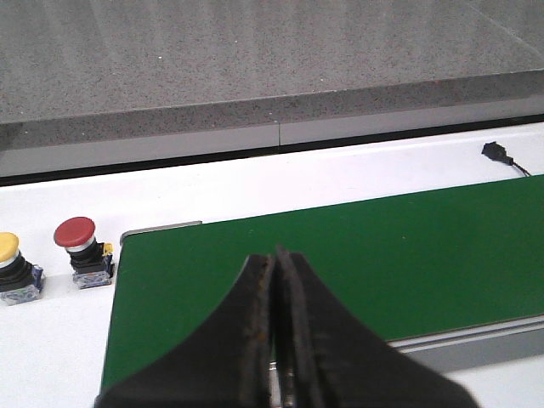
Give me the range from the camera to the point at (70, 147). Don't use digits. fifty-six centimetres
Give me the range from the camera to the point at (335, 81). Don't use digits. fifty-six centimetres
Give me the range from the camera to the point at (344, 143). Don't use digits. sixty-two centimetres
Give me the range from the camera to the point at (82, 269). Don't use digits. forty-three centimetres
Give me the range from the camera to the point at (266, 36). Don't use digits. sixty-nine centimetres
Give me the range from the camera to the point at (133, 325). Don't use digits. thirty-four centimetres
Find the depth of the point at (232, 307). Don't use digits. nine centimetres
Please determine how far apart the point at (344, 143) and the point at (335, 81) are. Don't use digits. ten centimetres
